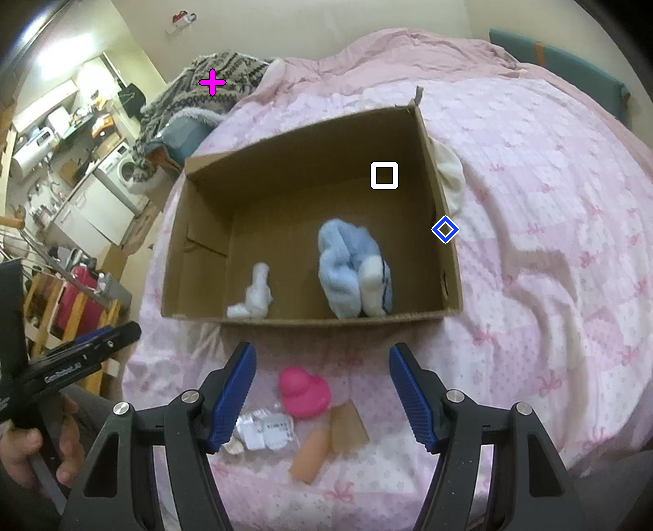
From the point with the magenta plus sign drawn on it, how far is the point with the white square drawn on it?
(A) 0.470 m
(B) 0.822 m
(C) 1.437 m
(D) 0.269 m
B

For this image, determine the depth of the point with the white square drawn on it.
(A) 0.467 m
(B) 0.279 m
B

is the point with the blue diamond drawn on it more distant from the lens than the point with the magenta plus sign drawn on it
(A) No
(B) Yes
A

